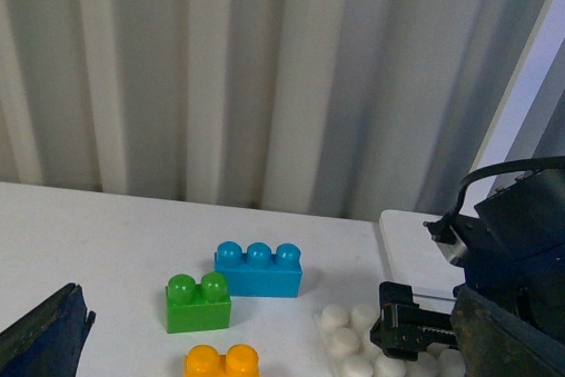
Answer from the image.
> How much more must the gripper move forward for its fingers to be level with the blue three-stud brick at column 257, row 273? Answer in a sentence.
The gripper's remaining advance to be level with the blue three-stud brick at column 257, row 273 is 31.1 cm.
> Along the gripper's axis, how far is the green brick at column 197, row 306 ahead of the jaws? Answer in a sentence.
The remaining forward travel before the fingers are even with the green brick at column 197, row 306 is 25.5 cm.
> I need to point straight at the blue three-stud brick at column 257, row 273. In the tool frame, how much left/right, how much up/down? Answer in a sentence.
The alignment correction needed for the blue three-stud brick at column 257, row 273 in the tool frame is 2.9 cm right and 22.7 cm down.
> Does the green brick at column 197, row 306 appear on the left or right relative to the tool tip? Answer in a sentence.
In this image, the green brick at column 197, row 306 sits on the gripper's left.
